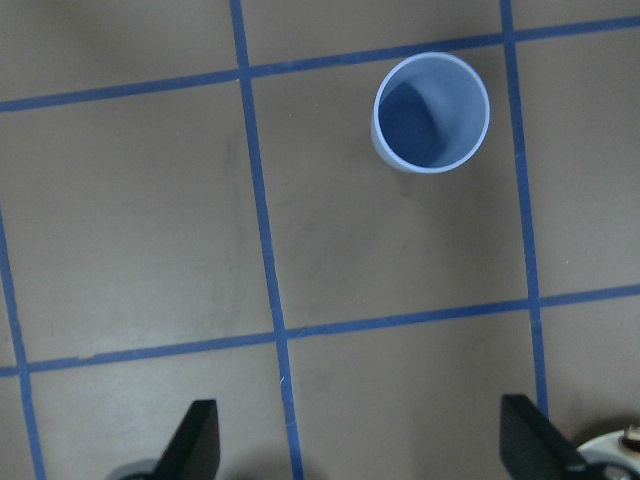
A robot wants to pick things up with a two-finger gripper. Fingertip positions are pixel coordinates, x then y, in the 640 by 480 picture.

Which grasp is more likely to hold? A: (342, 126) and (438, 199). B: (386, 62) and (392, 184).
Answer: B

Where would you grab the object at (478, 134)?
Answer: [[384, 72], [461, 169]]

